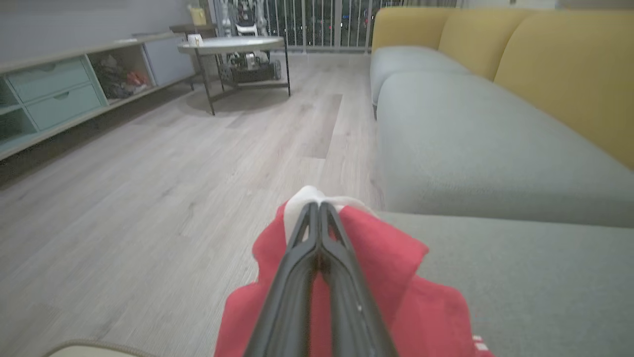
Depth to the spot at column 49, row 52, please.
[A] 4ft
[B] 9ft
[A] 4ft
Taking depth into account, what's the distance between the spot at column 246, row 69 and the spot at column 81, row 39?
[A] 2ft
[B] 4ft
[B] 4ft
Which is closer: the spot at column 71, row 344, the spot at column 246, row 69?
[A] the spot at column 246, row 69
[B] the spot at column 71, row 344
[B] the spot at column 71, row 344
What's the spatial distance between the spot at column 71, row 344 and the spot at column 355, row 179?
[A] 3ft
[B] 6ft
[A] 3ft
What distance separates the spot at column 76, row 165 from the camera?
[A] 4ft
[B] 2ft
[A] 4ft
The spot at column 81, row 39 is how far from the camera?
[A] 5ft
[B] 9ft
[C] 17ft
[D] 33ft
[A] 5ft
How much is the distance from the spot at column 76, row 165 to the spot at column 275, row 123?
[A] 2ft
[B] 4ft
[B] 4ft
